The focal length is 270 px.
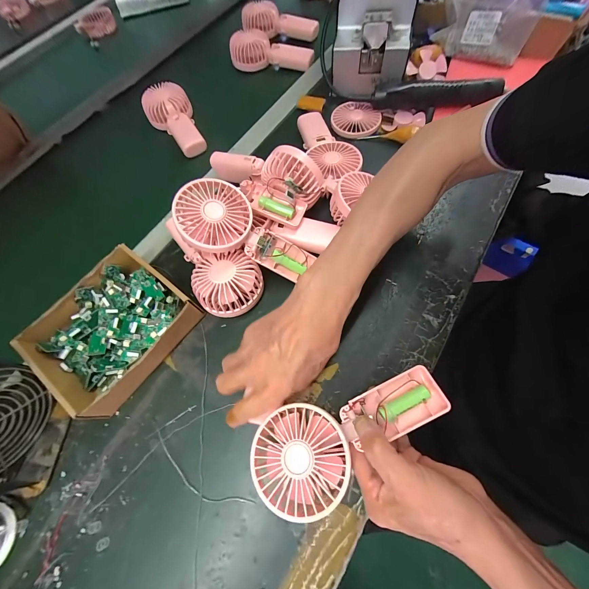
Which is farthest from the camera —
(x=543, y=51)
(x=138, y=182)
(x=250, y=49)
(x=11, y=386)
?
(x=138, y=182)

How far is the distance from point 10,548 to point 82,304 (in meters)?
0.257

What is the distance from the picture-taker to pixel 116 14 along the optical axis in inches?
29.13

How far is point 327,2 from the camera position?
0.656 metres

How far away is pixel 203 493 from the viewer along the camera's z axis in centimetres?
27.6

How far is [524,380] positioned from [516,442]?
6.0 centimetres

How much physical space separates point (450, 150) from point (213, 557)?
0.450 meters

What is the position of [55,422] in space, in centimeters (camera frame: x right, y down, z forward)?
(-28.1, 15.1, 31.1)

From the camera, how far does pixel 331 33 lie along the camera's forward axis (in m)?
0.494

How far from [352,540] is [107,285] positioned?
0.406m

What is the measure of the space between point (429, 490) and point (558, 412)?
16.0 cm

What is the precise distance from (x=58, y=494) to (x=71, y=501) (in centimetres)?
1.9

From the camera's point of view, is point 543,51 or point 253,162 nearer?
point 253,162

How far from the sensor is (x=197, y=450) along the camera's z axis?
29.3cm

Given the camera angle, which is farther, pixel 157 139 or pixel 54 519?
pixel 157 139

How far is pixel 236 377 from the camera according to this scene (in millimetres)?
245

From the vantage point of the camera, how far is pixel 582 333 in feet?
0.828

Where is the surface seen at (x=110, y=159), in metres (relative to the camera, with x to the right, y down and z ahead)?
(-0.478, -0.351, 0.688)

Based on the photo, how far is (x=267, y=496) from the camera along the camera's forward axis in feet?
0.744

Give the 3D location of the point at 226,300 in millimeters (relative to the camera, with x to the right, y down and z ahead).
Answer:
(-83, 7, 325)

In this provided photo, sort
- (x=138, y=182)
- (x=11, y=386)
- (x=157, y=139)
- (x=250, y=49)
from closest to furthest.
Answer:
1. (x=11, y=386)
2. (x=250, y=49)
3. (x=157, y=139)
4. (x=138, y=182)

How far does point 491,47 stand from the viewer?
452 mm

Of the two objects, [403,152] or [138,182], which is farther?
[138,182]
